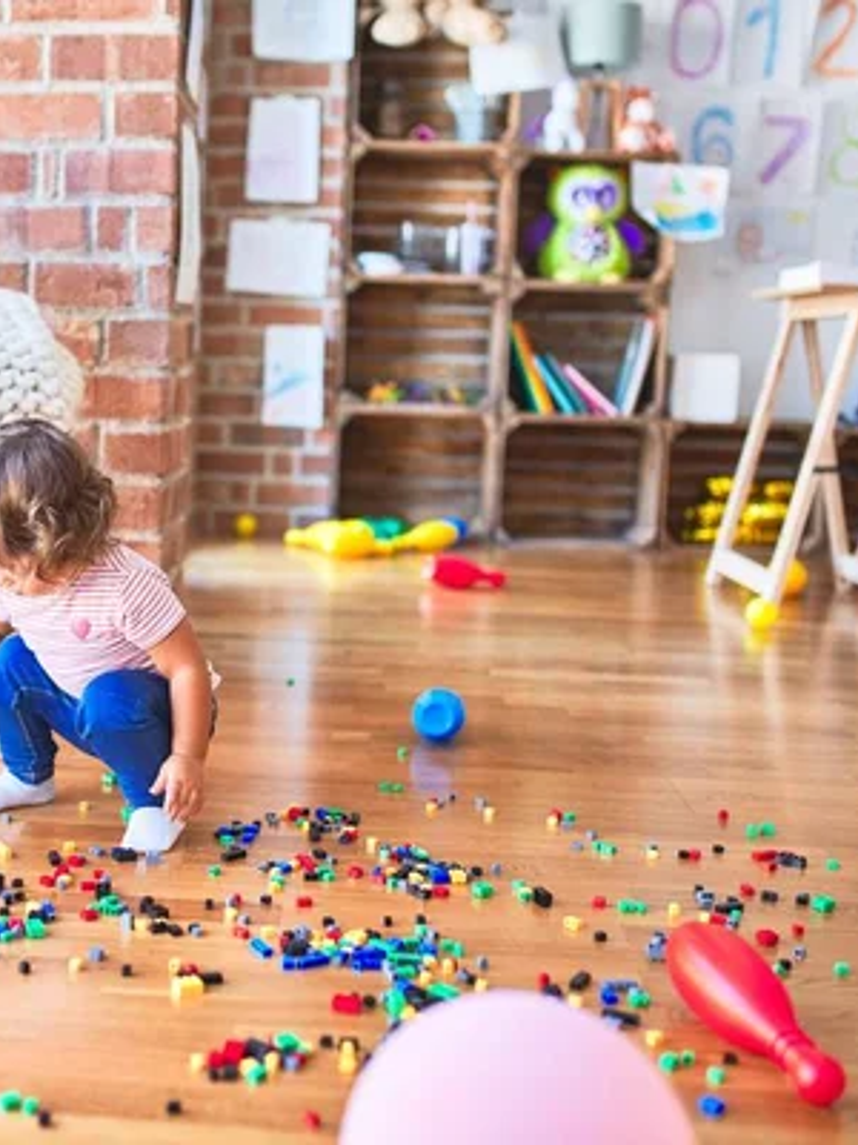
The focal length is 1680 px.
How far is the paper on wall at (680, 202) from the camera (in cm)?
480.9
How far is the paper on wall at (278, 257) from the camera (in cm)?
484.4
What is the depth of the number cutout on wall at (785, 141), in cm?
499.2
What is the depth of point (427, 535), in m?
4.770
